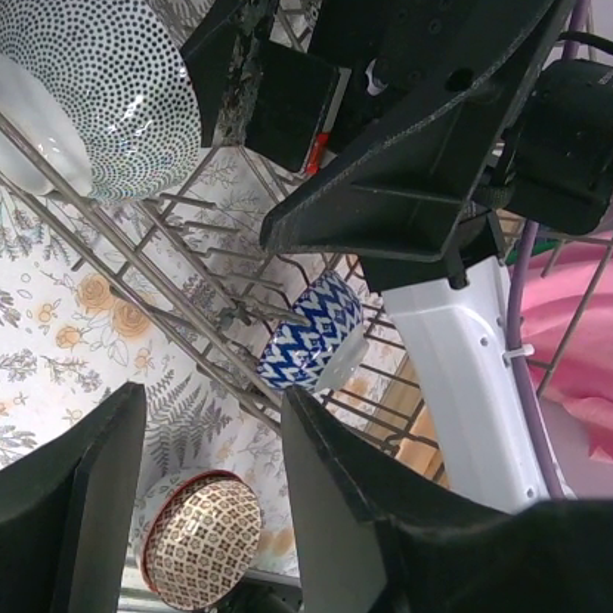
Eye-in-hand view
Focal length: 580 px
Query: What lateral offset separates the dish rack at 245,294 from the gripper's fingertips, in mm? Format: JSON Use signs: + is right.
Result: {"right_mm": 24}
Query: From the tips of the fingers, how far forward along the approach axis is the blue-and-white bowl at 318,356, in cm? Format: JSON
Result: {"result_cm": 17.8}
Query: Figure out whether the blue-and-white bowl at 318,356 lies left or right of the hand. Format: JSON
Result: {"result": "right"}
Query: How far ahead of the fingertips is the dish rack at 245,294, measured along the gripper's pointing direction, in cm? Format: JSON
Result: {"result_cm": 27.6}
